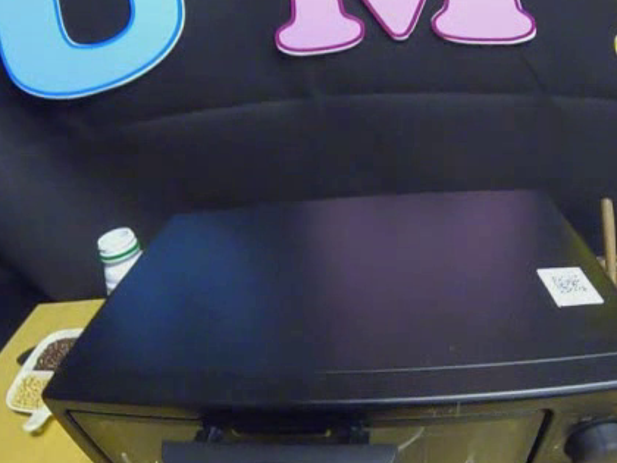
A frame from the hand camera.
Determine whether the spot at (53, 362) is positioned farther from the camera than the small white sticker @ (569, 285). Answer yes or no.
yes
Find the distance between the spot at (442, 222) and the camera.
31.7 cm
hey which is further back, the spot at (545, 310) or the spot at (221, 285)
the spot at (221, 285)
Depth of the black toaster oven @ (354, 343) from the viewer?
21.6 cm
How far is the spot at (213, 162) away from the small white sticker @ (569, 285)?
59.4 cm
